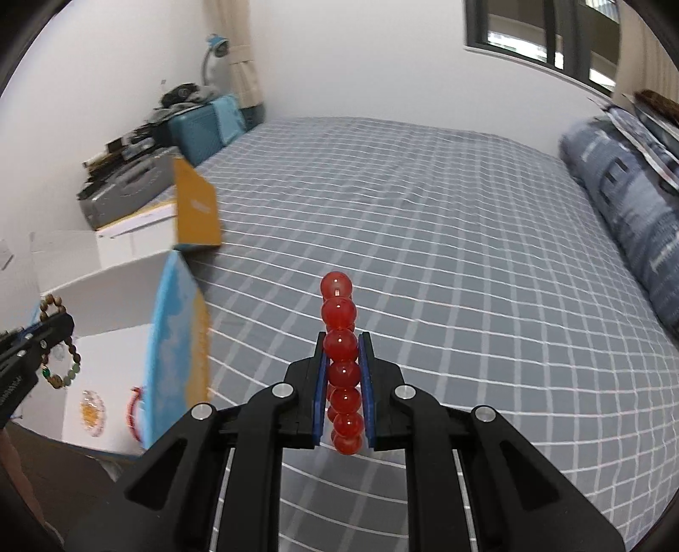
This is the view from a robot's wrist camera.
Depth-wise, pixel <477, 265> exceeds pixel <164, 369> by 23.3 cm.
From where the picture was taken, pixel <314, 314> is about 34.3 cm away.
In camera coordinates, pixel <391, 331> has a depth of 31.8 cm.
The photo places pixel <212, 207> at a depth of 42.9 cm.
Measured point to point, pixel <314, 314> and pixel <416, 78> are 102.0 cm apart.
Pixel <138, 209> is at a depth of 70.4 cm.
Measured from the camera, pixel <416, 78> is 80.5 cm away.
